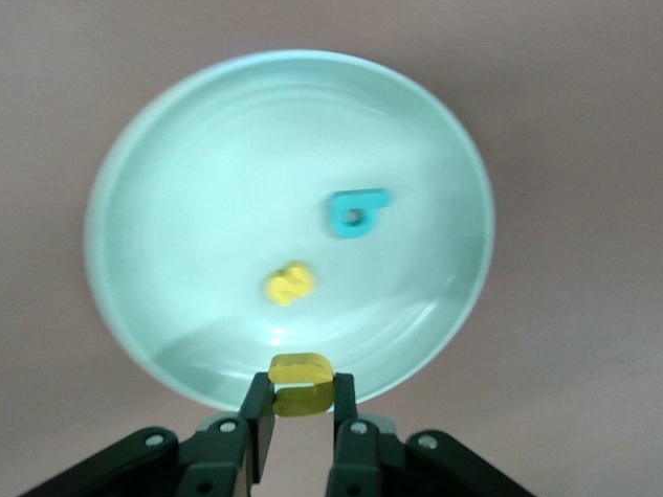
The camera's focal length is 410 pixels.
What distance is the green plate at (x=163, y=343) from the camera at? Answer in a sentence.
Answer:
I'd estimate 21.9cm.
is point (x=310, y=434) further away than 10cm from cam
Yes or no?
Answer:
Yes.
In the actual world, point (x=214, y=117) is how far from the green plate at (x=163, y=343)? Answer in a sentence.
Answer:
I get 12.3cm.
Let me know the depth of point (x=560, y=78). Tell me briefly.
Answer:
Close to 21.2cm.
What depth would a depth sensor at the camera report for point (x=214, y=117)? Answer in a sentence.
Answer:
Point (x=214, y=117) sits about 18.4cm away.
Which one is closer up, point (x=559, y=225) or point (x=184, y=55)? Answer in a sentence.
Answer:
Pretty sure it's point (x=184, y=55).
